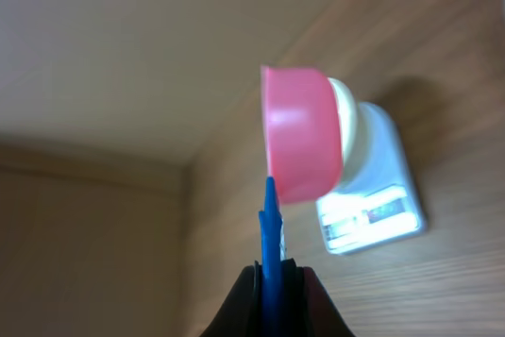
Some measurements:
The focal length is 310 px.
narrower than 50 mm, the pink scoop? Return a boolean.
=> true
